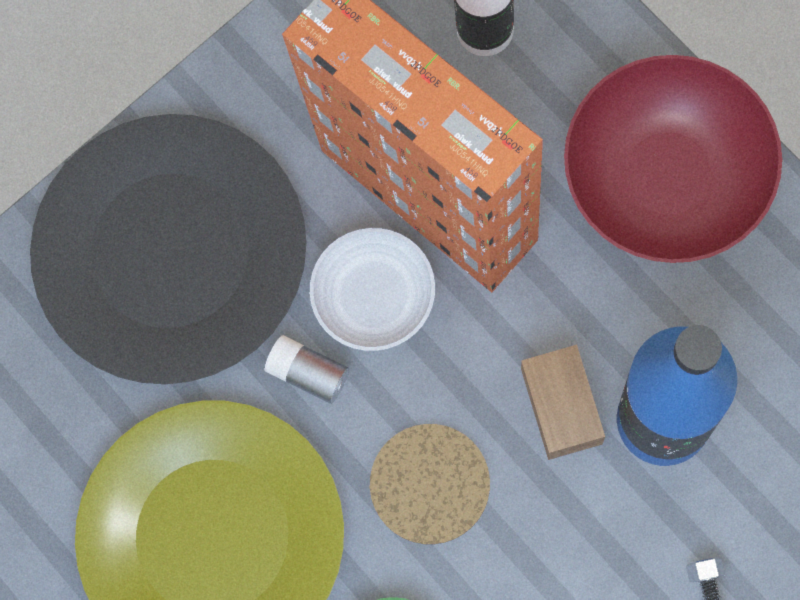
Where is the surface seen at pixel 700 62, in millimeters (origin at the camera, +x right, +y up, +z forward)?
(244, 193, 1546)

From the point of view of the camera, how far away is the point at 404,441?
1.538 m

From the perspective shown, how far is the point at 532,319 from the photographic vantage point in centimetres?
155.7

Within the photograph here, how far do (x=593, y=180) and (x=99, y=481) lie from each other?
471mm

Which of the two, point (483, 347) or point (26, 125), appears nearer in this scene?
point (483, 347)

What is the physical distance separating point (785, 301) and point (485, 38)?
0.327m

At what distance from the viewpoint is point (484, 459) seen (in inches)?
60.27

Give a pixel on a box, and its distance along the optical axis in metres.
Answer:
[419,135], 1.303 metres

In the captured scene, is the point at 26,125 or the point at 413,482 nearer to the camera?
the point at 413,482

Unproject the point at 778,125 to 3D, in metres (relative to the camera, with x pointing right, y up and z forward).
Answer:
(0.509, 0.235, 2.556)

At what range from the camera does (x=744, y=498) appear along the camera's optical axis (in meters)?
1.516

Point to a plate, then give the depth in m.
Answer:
[168, 249], 1.585 m

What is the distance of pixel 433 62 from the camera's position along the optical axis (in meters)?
1.313

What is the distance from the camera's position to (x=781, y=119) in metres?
2.558

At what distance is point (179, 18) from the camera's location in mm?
2641

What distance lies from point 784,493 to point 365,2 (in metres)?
0.525

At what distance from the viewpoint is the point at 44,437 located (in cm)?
156.0

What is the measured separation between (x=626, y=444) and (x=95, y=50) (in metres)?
1.352
